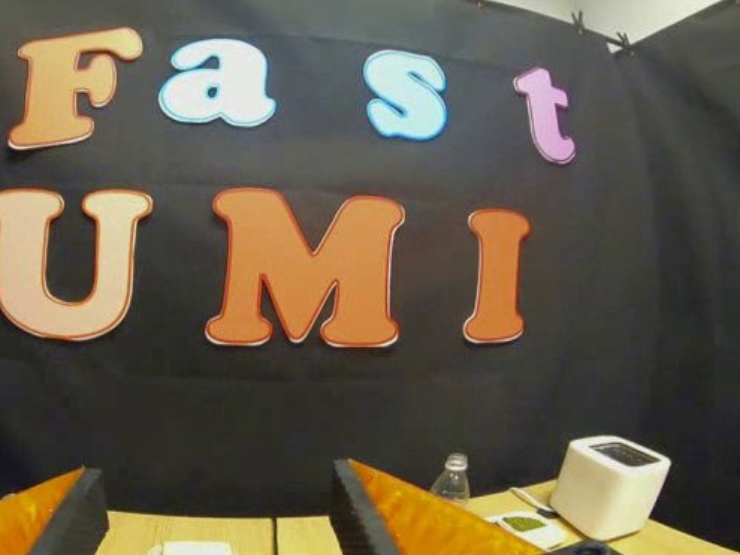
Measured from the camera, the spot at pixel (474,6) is 102.1 centimeters away.
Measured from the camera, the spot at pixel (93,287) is 74.0 centimeters away.
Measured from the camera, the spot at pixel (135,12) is 75.6 centimeters away.
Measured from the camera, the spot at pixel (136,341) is 76.2 centimeters away.
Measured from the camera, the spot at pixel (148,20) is 76.2 centimeters away.
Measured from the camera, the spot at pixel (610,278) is 104.9 centimeters away.
